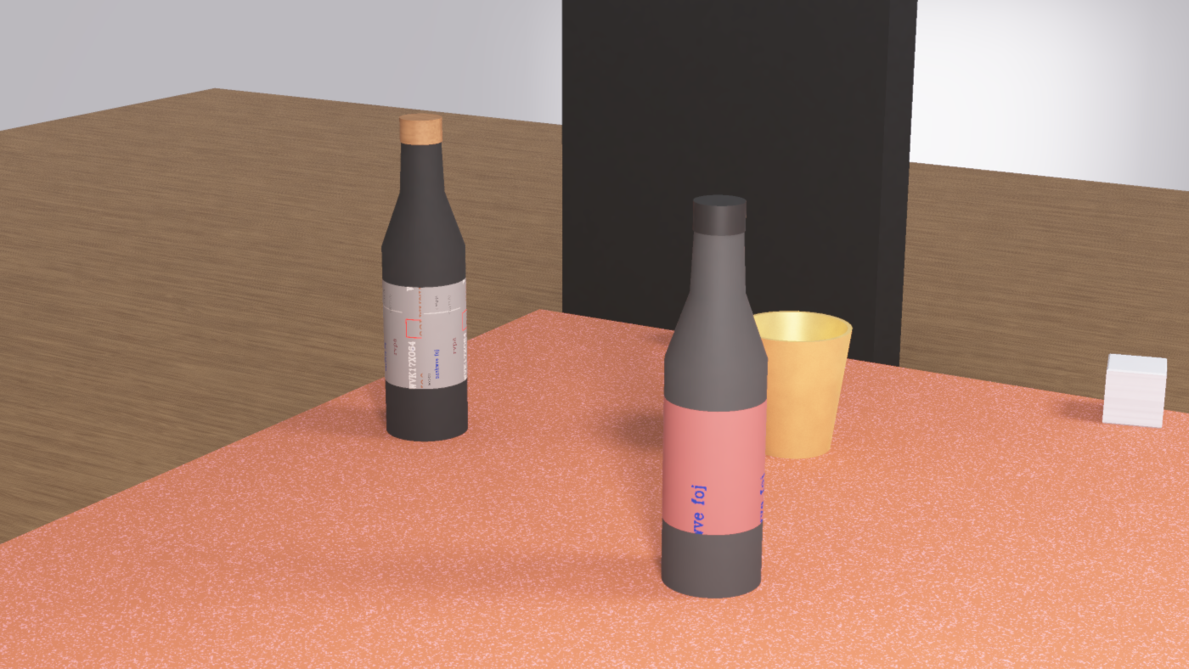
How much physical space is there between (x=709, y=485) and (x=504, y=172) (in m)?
4.84

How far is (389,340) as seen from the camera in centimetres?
136.9

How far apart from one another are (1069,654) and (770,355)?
1.137 feet

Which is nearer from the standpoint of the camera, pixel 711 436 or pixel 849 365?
pixel 711 436

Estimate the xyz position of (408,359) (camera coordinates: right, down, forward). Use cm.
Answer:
(-13.2, 1.8, 136.1)

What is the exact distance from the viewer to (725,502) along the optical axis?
1.10m

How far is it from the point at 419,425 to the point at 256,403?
7.855 ft

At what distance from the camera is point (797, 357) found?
4.312 feet

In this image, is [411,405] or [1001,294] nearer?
[411,405]

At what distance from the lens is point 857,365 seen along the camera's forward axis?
5.121 feet

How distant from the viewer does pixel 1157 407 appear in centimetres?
140.7

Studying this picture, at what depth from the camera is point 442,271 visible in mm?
1346

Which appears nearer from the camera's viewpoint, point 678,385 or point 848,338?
point 678,385

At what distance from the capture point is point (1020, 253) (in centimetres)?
490.9

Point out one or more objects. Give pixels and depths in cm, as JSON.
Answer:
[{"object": "block", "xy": [1135, 390], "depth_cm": 140.9}]

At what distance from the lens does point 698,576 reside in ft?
3.65

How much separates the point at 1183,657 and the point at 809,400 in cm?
35.8

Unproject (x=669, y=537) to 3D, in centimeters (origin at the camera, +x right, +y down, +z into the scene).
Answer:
(4.4, 11.9, 112.1)
